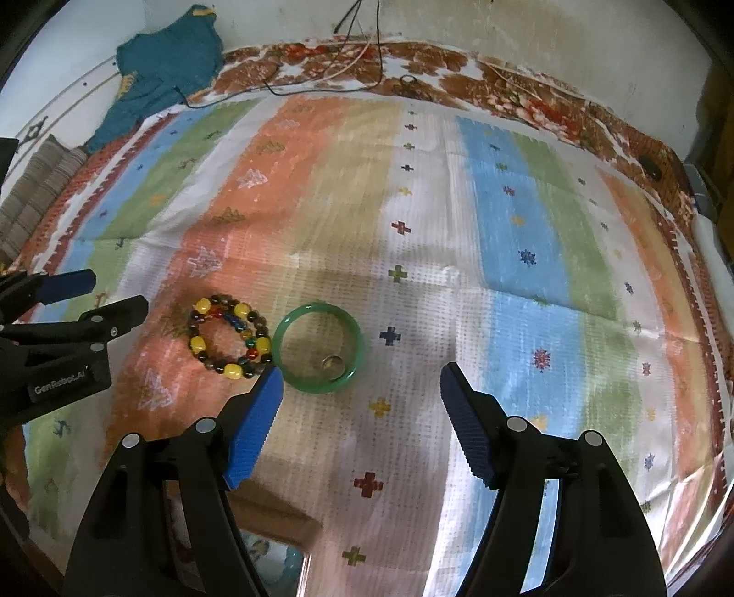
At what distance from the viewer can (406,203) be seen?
0.963ft

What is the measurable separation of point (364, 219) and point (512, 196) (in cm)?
20.7

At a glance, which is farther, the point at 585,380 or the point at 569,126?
the point at 569,126

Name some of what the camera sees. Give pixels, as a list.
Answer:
- tin box [275, 570]
- beaded bracelet [228, 336]
- bangle [319, 354]

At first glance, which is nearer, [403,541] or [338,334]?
[403,541]

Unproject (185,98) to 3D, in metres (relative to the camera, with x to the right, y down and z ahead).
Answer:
(-0.477, -0.533, 0.483)

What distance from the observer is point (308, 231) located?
0.27 meters

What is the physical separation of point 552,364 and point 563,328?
42mm

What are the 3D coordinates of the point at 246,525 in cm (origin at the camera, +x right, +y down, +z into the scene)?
(-8.7, 16.3, 14.2)

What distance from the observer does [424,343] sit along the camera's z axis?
0.721 feet

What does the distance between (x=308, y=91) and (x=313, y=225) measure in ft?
1.28

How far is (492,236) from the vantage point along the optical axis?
279 millimetres

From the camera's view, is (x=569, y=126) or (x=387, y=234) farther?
(x=569, y=126)

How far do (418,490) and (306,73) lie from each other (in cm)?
77.3

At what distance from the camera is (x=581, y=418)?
7.45 inches

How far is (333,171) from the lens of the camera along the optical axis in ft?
1.05

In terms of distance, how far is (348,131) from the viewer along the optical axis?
0.37 meters

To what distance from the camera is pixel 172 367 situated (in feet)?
0.65
